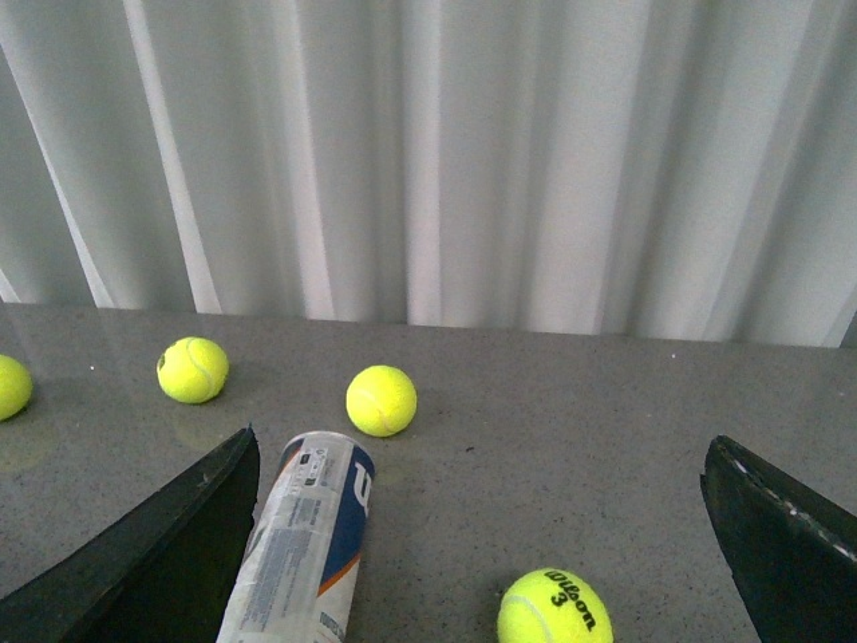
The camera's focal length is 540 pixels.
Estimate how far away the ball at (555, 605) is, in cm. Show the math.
Physical size ≈ 6.1 cm
Edge pixels: (501, 605), (604, 605)
Size in the image = 604 − 501 = 103 px
Depth = focal length × physical size / size in the image = 540 × 6.1 / 103 = 32.0 cm
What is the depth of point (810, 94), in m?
0.552
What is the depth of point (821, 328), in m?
0.670
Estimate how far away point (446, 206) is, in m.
0.620
